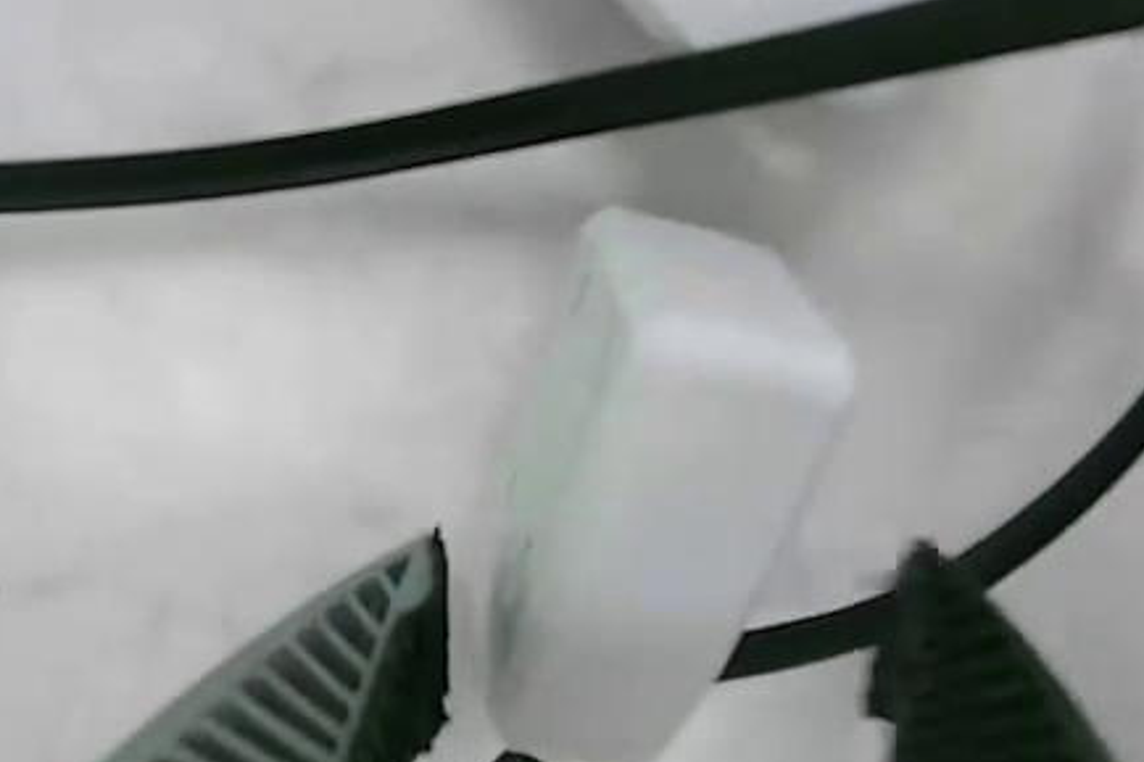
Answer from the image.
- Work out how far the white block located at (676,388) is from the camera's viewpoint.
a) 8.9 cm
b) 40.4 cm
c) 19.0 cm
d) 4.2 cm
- a
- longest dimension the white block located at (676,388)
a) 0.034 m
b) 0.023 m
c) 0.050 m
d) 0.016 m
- c
